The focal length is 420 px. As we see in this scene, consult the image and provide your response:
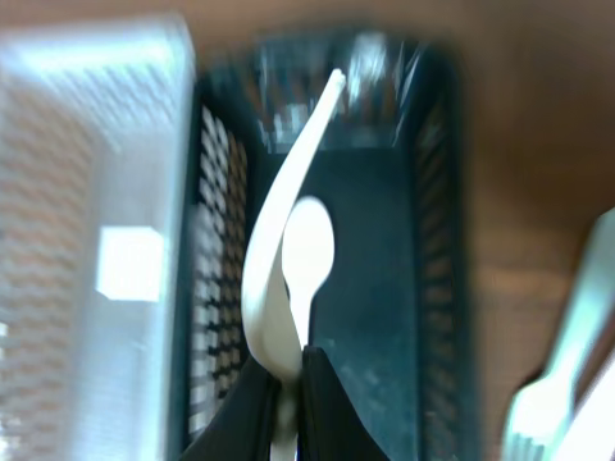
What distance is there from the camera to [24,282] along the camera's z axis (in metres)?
0.293

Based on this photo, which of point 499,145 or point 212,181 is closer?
point 212,181

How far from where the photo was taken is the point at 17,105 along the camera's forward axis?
0.735 ft

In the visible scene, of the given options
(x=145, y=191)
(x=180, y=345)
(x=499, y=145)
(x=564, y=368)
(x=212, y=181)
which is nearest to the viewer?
(x=180, y=345)

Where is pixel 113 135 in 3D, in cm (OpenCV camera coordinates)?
(-14.0, -6.9, 29.1)

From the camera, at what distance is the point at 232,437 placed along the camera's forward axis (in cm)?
6.1

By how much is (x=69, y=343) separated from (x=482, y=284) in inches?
10.82

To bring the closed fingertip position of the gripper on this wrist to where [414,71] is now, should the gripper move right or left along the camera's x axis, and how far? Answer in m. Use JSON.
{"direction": "right", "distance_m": 0.057}

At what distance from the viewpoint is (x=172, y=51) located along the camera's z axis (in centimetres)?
19.9

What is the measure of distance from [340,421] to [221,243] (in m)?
0.169

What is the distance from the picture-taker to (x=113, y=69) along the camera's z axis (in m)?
0.214

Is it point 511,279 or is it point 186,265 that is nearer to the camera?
point 186,265

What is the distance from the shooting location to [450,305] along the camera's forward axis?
194mm

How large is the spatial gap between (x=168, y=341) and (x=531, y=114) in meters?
0.245

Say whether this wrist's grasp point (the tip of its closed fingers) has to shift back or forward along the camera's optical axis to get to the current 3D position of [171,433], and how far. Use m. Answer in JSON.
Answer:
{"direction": "forward", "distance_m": 0.081}

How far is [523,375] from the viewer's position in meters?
0.239

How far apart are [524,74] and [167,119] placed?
0.753 ft

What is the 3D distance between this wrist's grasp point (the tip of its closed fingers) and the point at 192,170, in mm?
127

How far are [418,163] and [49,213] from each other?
26.5 centimetres

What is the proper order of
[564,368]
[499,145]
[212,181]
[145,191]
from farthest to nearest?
[145,191] → [499,145] → [564,368] → [212,181]

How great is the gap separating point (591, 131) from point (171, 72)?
0.244 m

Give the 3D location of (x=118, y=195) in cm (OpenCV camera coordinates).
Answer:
(-13.7, -2.5, 29.2)

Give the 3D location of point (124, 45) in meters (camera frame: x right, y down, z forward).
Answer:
(-0.093, -0.094, 0.204)

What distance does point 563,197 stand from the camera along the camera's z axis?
0.250 metres

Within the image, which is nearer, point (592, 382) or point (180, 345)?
point (180, 345)

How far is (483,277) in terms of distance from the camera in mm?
250

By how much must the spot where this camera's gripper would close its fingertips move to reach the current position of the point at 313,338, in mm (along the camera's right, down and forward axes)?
(9, 31, 158)
